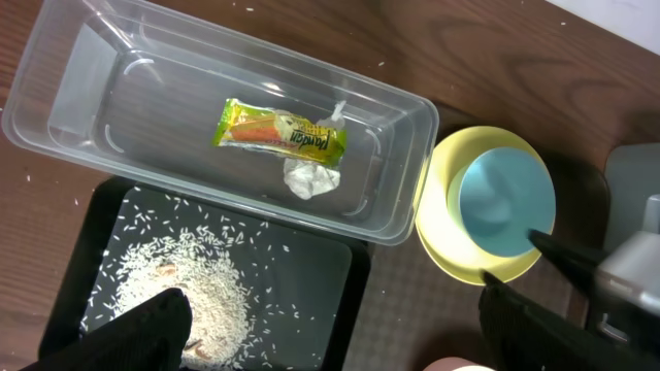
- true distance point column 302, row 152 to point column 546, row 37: 0.374 m.
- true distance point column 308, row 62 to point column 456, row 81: 0.214 m.
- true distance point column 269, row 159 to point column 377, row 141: 0.126 m.
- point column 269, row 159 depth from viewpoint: 0.369 m.
